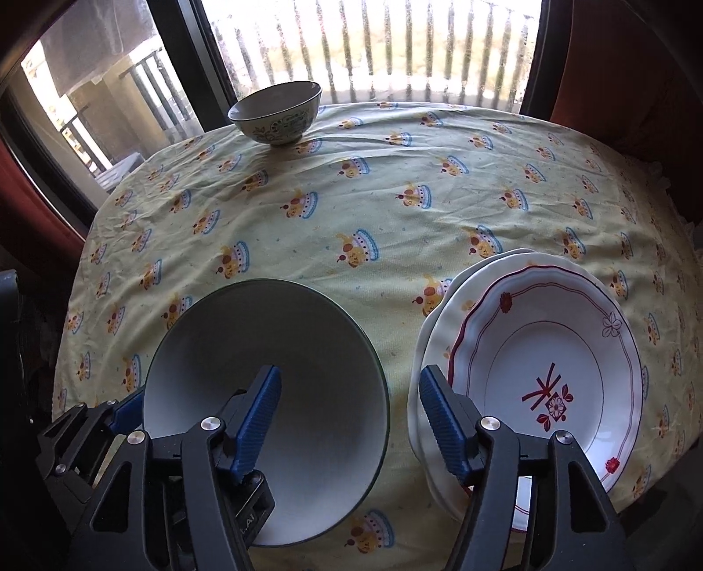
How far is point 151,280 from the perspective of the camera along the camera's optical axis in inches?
9.69

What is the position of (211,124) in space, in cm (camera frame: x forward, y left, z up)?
(47.6, 32.5, 41.8)

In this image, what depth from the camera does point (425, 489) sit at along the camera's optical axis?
0.15 meters

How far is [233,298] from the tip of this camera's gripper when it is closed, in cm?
7.4

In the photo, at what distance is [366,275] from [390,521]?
19.3 cm

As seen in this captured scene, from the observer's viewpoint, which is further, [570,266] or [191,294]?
[191,294]

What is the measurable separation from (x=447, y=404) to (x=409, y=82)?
7.078 feet

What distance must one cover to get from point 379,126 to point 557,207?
258 millimetres

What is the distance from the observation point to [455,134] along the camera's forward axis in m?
0.30

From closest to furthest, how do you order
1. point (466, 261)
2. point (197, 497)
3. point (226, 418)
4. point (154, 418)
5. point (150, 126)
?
point (197, 497), point (226, 418), point (154, 418), point (466, 261), point (150, 126)

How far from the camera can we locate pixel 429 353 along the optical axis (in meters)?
0.15

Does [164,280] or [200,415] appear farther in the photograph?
[164,280]

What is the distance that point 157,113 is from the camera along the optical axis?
1477 mm

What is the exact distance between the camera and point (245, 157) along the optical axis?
0.32m

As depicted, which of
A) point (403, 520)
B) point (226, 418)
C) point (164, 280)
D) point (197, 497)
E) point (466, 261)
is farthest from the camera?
point (164, 280)

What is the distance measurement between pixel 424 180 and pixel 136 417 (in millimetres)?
328

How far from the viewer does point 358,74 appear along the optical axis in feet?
4.66

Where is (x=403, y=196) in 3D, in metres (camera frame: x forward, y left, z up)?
(0.256, -0.055, 0.106)

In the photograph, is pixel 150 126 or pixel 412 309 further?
pixel 150 126

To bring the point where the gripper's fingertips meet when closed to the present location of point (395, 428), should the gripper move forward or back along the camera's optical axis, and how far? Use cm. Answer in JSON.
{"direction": "forward", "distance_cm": 4.2}

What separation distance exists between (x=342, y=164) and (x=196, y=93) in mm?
461

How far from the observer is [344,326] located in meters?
0.12

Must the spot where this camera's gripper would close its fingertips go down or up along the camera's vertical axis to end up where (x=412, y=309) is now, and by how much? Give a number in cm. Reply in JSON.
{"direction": "up", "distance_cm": 3.0}

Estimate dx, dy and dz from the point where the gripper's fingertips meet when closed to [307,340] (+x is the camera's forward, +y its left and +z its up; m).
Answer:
(0.000, 0.021, 0.018)

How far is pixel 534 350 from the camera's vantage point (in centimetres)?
15.5

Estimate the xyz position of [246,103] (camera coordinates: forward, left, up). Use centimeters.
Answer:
(29.0, 14.7, 28.3)

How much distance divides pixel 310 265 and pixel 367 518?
20.7 centimetres
